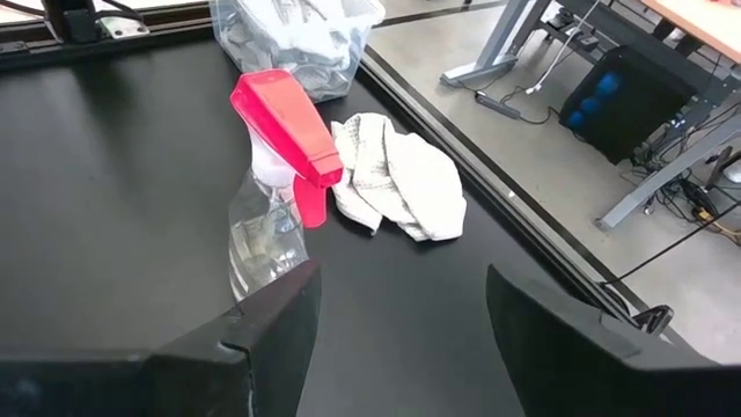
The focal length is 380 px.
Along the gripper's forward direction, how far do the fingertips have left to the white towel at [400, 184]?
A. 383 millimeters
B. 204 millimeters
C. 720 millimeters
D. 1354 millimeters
A.
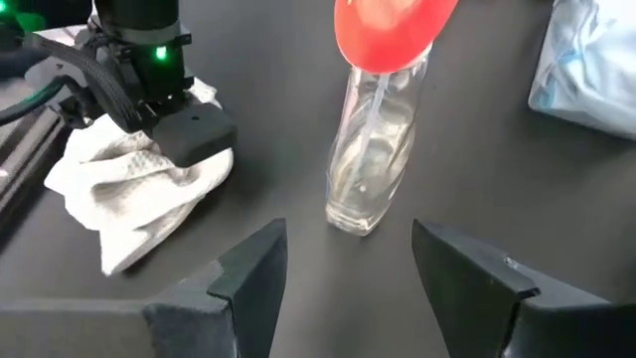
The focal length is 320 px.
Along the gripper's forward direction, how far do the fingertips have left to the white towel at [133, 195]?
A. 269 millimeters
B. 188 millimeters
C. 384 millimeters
B.
